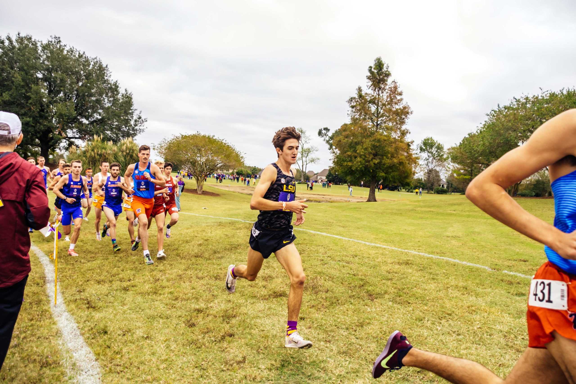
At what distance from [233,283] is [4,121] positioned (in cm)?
346

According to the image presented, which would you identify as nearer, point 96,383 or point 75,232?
point 96,383

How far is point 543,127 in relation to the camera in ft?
4.75

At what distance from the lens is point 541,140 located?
4.70ft

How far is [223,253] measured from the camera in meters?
7.86

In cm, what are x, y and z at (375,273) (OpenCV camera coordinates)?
(182, 168, 636)

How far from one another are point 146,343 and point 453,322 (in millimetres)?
3968

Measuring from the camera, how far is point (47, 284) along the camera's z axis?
17.5 feet

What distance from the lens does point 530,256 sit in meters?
8.33

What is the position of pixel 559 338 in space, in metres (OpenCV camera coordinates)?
(1.28, 0.69, 1.45)

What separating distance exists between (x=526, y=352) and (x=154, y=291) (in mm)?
5070

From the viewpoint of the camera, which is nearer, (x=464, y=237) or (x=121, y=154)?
(x=464, y=237)

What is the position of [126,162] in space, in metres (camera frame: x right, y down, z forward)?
(-13.26, -2.46, 25.19)

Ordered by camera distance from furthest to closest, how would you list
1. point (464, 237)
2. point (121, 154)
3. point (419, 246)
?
1. point (121, 154)
2. point (464, 237)
3. point (419, 246)

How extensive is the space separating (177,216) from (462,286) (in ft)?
24.8

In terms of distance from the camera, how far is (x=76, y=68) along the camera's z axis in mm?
39594

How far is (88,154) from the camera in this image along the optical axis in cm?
2414

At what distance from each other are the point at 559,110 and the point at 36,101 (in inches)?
2060

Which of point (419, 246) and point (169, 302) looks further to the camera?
point (419, 246)

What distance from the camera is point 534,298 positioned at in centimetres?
154

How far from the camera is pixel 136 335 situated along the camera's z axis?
3.74 m

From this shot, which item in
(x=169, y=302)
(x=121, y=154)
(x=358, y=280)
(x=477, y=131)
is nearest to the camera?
(x=169, y=302)

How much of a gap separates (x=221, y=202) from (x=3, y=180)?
26.4 metres
